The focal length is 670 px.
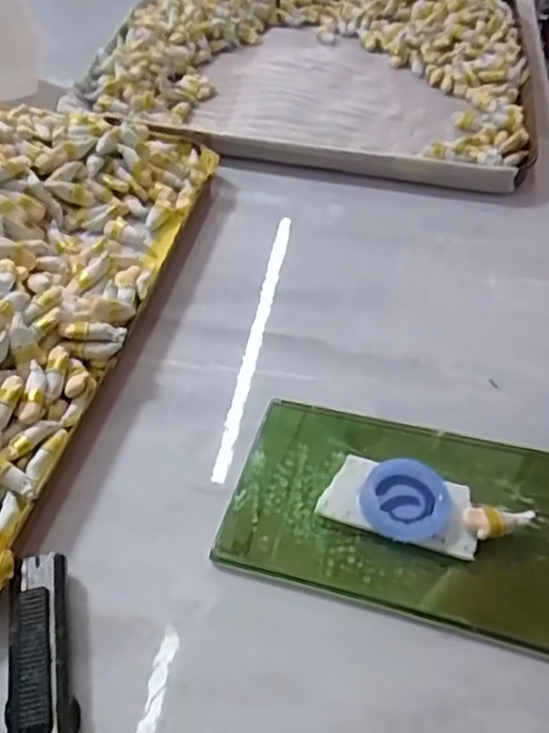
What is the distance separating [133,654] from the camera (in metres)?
0.178

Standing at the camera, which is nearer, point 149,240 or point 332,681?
point 332,681

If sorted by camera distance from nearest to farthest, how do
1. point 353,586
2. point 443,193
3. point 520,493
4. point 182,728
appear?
point 182,728 < point 353,586 < point 520,493 < point 443,193

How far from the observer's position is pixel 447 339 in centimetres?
26.9

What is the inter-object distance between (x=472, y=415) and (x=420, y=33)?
0.290 m

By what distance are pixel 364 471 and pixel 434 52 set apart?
30.7 cm

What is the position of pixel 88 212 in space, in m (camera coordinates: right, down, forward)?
(-0.082, -0.068, 0.295)

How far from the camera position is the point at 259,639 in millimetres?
184

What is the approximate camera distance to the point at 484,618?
0.624ft

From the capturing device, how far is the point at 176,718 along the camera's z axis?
16.8cm

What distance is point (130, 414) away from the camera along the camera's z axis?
0.767 feet

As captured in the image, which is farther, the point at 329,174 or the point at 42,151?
the point at 329,174

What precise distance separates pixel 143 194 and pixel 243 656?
0.211 meters

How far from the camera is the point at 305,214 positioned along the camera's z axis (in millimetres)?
321

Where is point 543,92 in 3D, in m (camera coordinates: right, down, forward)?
(0.159, -0.162, 0.412)

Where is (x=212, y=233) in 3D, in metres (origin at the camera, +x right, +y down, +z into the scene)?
(-0.028, -0.060, 0.303)

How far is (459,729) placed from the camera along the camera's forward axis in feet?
0.564

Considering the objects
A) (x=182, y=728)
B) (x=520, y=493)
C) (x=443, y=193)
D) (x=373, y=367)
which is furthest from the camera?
(x=443, y=193)

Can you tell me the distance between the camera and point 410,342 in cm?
26.6

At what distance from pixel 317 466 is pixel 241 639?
0.060 m

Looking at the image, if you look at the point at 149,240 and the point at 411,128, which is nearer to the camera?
the point at 149,240

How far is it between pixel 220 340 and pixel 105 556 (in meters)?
0.097
